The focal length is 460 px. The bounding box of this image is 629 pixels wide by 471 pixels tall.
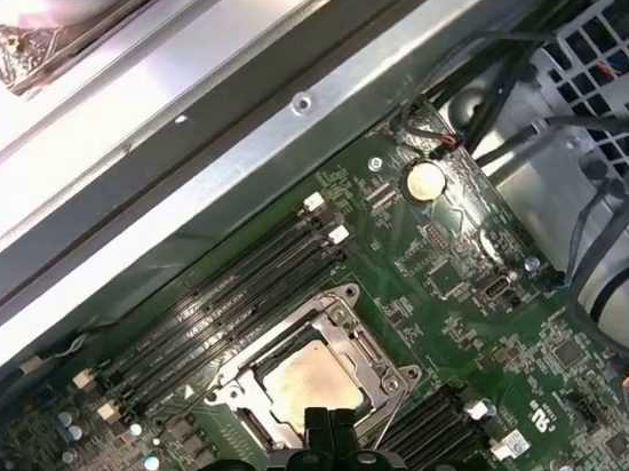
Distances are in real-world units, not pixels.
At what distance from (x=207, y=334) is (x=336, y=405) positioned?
0.257 ft

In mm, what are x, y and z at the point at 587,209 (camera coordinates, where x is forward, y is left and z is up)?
(264, -156, 15)

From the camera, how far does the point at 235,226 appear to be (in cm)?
23.7

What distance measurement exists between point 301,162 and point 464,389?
13.9 cm

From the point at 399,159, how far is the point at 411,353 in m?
0.10

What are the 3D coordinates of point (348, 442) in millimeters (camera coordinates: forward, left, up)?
(127, -10, -59)

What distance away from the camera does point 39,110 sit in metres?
0.26

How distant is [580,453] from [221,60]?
30.2 centimetres

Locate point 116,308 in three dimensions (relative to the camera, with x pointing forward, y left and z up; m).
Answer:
(0.235, 0.105, -0.038)

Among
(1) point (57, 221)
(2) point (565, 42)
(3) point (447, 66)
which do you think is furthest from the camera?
(3) point (447, 66)

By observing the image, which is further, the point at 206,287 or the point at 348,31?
the point at 206,287

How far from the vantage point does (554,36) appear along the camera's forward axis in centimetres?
23.4

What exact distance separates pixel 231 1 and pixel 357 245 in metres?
0.16

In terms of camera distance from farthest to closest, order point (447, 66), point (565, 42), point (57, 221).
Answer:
point (447, 66) > point (565, 42) > point (57, 221)

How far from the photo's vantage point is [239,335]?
240mm

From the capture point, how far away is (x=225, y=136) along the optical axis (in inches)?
3.74

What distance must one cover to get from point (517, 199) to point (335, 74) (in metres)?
0.20

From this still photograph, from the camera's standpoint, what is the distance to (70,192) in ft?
0.87

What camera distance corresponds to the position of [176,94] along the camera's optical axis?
268mm

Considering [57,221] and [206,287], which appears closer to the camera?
[57,221]

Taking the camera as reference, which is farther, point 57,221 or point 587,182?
point 587,182

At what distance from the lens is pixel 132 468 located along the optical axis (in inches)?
9.36

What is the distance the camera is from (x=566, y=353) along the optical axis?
249 millimetres
